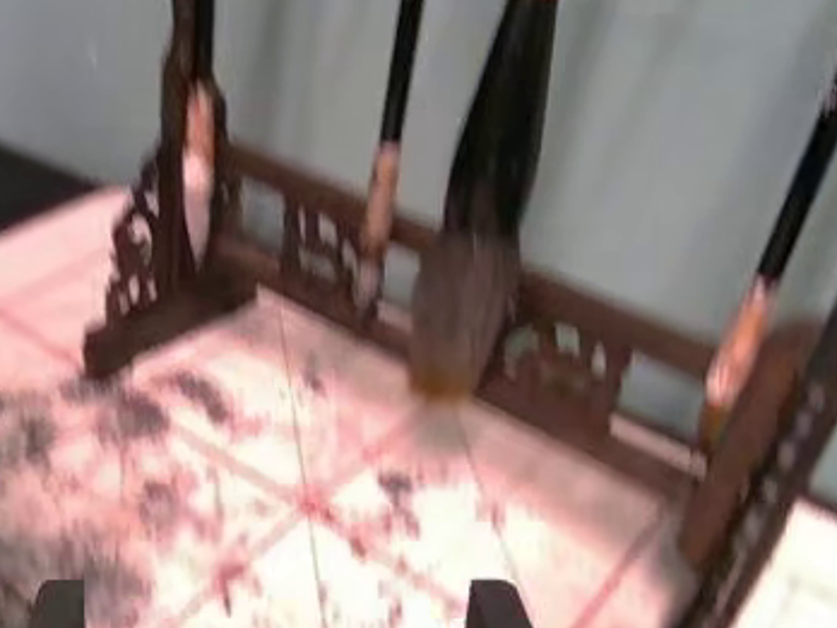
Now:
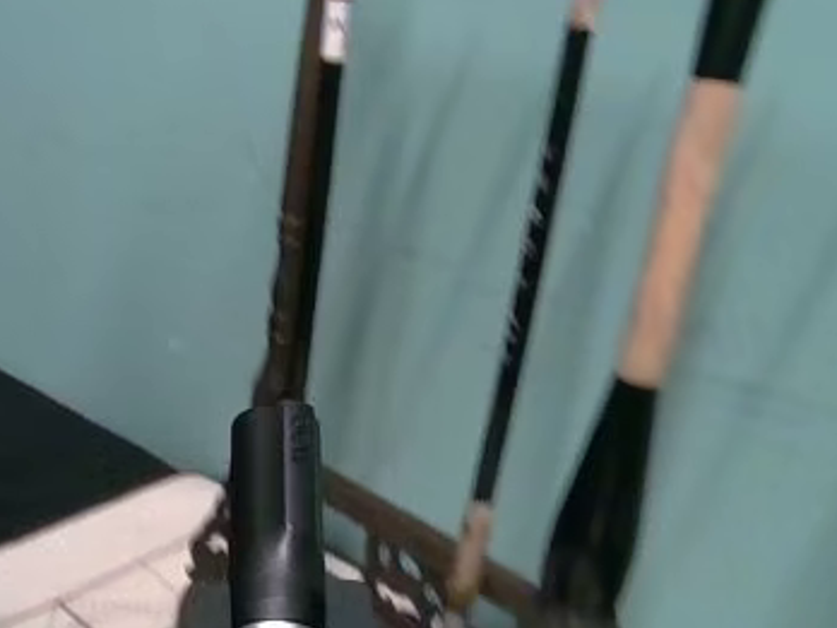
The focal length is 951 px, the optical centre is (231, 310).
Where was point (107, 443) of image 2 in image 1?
[34, 168]
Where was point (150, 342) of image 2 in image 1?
[68, 58]
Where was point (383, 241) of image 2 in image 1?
out of view
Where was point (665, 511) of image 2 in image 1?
[579, 170]
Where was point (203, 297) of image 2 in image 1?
[116, 1]
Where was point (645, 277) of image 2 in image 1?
out of view
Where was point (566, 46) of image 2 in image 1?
out of view
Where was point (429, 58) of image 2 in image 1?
out of view
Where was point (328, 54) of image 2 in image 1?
out of view
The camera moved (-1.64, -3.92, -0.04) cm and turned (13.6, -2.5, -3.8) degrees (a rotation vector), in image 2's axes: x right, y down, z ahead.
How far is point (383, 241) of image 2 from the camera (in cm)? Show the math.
Match in image 1: out of view, so can't triangulate
Depth ≈ 47.1 cm
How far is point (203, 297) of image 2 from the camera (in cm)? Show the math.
Match in image 1: (116, 1)
Lens distortion: small
Without the rotation = (116, 1) rotated by (-13.6, 2.5, 3.8) degrees = (175, 232)
Parallax in y = 232 - 297 = -65 px
Pixels from centre = 232 - 310 = -78 px
Depth = (focal length * move down - pixels from centre * move ahead) / parallax = (951 * (-3.92) - (-78) * (-0.04)) / (-65) = (-3727.92 - 3.12) / (-65) = -3731.04 / (-65) = 57.4 cm
